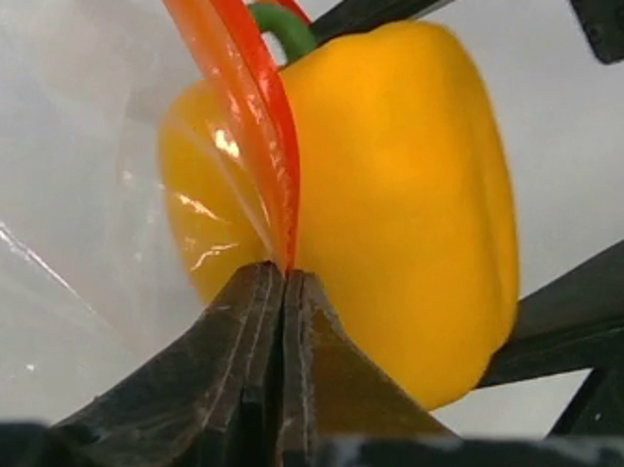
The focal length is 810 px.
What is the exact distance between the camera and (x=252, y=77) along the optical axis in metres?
0.145

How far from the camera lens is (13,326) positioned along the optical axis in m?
0.320

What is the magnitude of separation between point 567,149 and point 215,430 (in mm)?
449

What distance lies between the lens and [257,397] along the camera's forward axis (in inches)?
3.80

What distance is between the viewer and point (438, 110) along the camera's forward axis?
0.153 metres

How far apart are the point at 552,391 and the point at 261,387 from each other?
362mm

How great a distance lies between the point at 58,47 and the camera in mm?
361

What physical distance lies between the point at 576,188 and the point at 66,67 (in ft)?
0.985

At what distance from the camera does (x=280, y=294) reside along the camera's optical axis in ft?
0.433

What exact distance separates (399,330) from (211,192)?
4.5 cm

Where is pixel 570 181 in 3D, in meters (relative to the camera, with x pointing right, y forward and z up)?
(0.155, 0.484, 0.032)

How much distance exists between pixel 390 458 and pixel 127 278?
31.2cm

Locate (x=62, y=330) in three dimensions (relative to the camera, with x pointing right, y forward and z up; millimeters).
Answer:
(-100, 326, -39)

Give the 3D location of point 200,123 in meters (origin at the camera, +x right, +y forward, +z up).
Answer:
(-0.021, 0.153, 0.021)

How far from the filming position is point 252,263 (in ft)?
0.501

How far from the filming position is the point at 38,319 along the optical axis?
0.324 m

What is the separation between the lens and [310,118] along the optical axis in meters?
0.151
